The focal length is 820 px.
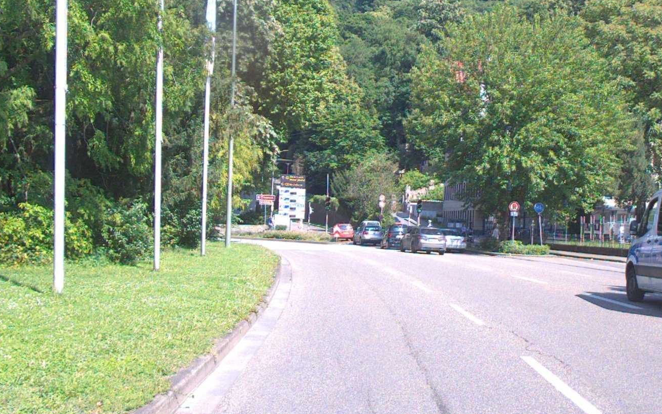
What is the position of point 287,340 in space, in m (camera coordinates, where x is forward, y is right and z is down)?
(10.58, -0.56, 1.64)

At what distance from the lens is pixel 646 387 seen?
24.9 ft

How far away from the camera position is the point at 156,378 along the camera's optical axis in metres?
7.09

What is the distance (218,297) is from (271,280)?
5.01m

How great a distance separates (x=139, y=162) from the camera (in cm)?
2155

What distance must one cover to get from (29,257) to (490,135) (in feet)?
113

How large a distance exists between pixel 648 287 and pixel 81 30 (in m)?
12.4

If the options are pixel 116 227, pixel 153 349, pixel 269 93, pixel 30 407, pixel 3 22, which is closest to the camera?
pixel 30 407

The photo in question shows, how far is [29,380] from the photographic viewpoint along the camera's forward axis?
666 centimetres

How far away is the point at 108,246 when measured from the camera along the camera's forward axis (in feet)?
71.1

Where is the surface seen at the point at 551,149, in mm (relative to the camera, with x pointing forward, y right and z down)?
(53543, 14601, -3656)

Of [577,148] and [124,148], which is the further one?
[577,148]

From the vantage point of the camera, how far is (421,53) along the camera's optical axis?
52661mm

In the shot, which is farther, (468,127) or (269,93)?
(269,93)

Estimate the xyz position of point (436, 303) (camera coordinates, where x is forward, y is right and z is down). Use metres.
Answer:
(15.49, 2.01, 1.75)

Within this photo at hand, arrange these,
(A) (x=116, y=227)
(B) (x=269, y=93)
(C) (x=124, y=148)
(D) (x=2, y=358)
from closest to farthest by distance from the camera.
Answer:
(D) (x=2, y=358), (A) (x=116, y=227), (C) (x=124, y=148), (B) (x=269, y=93)

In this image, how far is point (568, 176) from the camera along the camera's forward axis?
4878 cm

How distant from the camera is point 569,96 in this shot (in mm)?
46178

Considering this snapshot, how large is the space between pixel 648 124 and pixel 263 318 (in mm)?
54737

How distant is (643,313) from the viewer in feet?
46.2

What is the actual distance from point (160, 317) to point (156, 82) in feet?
38.1

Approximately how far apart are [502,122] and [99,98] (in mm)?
33006

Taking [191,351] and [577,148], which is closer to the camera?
[191,351]
